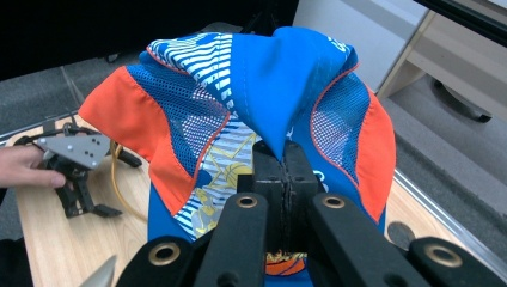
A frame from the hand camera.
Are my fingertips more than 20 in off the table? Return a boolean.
false
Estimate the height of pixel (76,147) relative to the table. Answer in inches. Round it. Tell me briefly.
Its height is 5 in.
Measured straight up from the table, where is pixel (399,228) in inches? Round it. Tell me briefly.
It's 0 in up.
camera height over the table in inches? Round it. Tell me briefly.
It's 17 in up.
